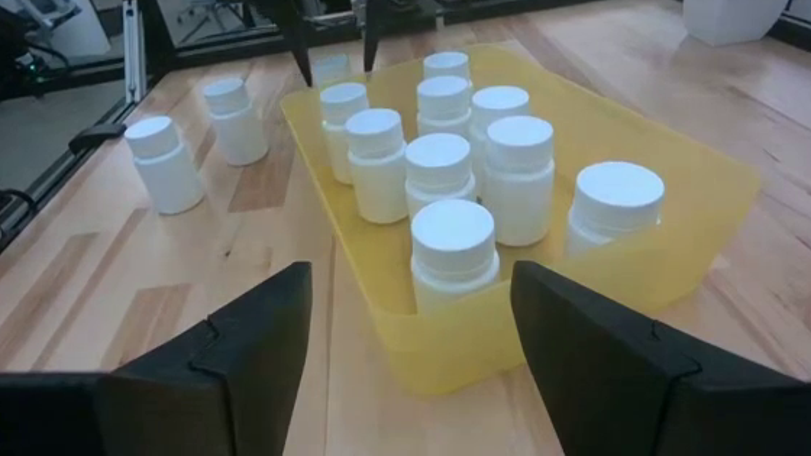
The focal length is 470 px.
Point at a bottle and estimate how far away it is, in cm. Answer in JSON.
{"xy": [519, 146], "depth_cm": 24.9}
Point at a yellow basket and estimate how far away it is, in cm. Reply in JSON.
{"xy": [451, 346], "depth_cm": 19.4}
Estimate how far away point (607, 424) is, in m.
0.070
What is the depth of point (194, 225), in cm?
36.3
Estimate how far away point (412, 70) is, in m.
0.381
